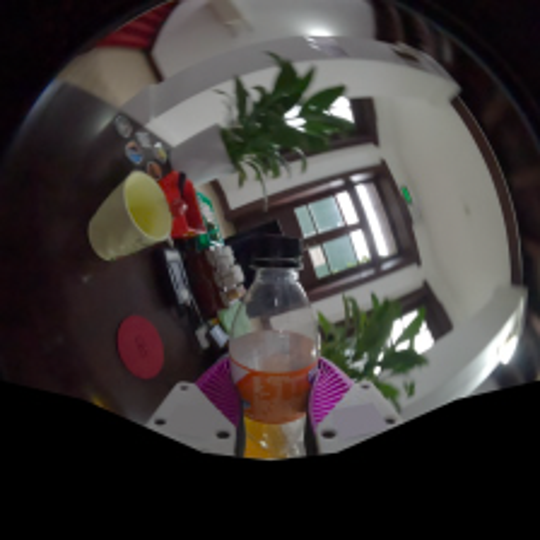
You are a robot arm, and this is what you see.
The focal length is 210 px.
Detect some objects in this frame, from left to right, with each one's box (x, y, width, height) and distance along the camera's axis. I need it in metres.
pale yellow cup: [89, 171, 85, 89], 0.249 m
round badge: [116, 116, 17, 21], 0.274 m
red round coaster: [118, 316, 46, 62], 0.229 m
round badge: [125, 142, 20, 22], 0.314 m
round badge: [135, 133, 17, 16], 0.353 m
round badge: [147, 162, 15, 19], 0.385 m
round badge: [154, 142, 12, 22], 0.427 m
red bag: [159, 171, 48, 68], 0.384 m
green potted plant: [171, 53, 183, 149], 0.436 m
window: [215, 164, 204, 137], 3.480 m
black monitor: [224, 219, 58, 70], 0.994 m
window: [284, 96, 94, 66], 2.594 m
green potted plant: [318, 294, 109, 118], 0.524 m

